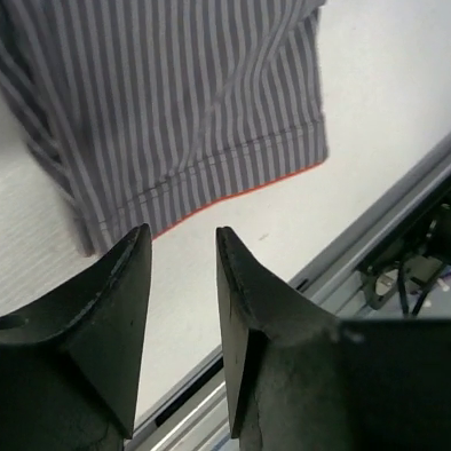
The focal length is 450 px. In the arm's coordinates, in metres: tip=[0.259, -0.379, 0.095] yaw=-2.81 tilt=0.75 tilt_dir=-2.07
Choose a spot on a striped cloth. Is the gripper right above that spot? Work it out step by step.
Striped cloth: at (145, 28)
Where the gripper would land: (97, 163)
Error right in the picture ≈ 0.027 m
Error up in the picture ≈ 0.058 m
Picture right, in the arm's axes = (cos(yaw), sin(yaw)) = (cos(-2.81), sin(-2.81)) = (-0.946, -0.326)
Picture up, in the arm's axes = (-sin(yaw), cos(yaw)) = (0.326, -0.946)
Move = error right × picture right + error up × picture up = 0.027 × (-0.946, -0.326) + 0.058 × (0.326, -0.946) = (-0.007, -0.064) m
Target = tip + move = (0.259, -0.379) + (-0.007, -0.064) = (0.252, -0.443) m
Distance to move = √((-0.007)² + (-0.064)²) = 0.064 m
Lined up (within 0.02 m)? 0.064 ≥ 0.02, so no
